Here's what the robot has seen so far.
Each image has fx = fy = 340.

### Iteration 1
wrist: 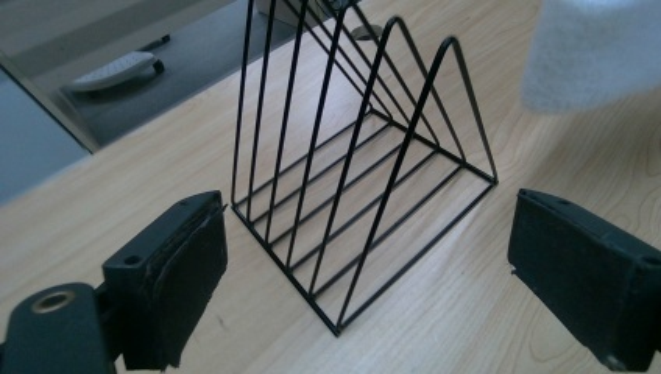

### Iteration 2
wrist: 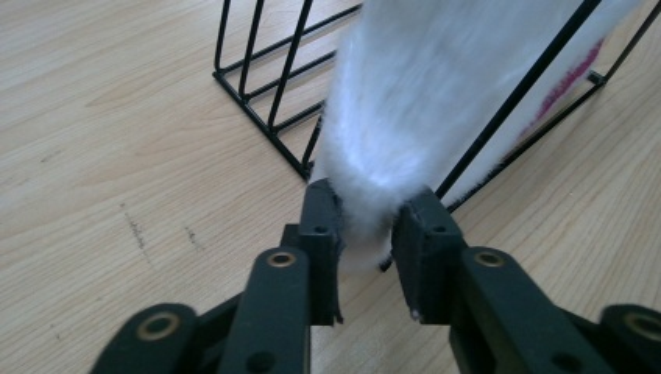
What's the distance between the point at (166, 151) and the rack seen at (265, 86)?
approximately 7.0 cm

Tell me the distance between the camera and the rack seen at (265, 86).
approximately 20.7 cm

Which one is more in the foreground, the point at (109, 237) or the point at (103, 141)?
the point at (109, 237)

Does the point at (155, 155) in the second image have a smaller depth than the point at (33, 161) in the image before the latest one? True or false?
true

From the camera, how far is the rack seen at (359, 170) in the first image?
approximately 33.6 cm

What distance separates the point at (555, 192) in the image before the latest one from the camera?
approximately 28.7 cm

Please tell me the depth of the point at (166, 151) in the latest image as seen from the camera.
approximately 18.7 cm

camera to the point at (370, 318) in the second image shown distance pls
approximately 14.2 cm

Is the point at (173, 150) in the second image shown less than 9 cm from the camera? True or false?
false

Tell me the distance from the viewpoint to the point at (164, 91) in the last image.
approximately 21.1 cm

